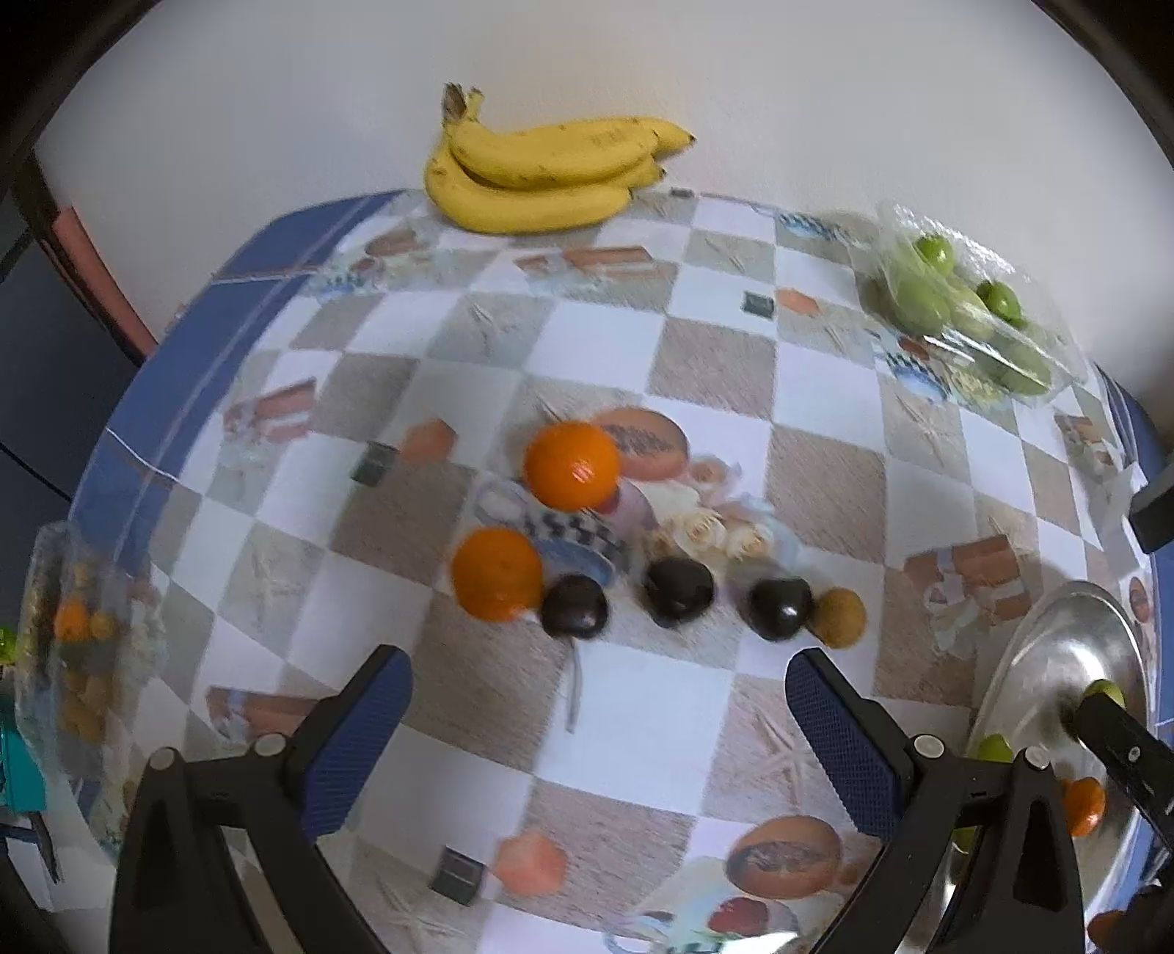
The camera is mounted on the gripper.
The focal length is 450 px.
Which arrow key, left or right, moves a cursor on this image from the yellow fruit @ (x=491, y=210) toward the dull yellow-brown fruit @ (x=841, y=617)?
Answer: right
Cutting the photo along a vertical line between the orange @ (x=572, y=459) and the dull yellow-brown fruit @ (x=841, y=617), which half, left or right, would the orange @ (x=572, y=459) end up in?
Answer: left
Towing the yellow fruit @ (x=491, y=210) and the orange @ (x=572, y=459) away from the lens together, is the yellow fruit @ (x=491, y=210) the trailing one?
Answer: no
